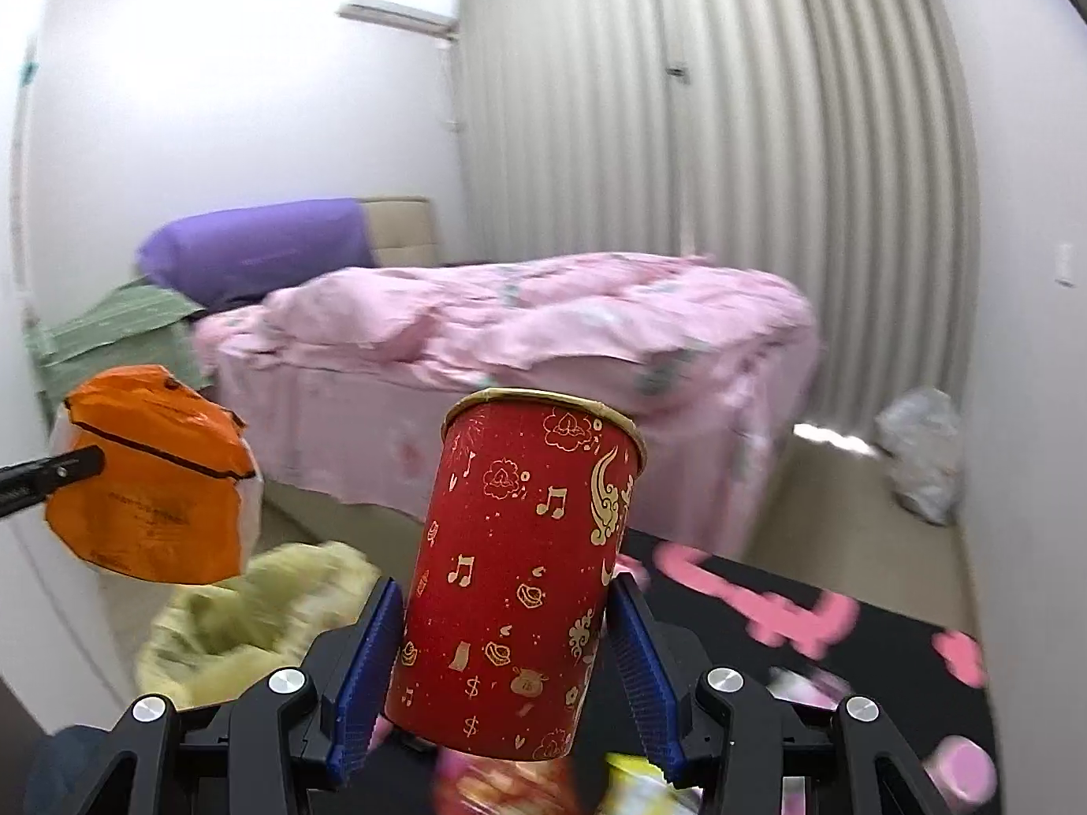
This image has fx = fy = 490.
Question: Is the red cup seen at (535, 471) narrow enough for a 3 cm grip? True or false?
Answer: False.

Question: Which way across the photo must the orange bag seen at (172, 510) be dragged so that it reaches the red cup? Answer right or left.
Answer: Right.

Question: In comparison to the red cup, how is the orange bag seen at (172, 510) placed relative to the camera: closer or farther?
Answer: Farther.

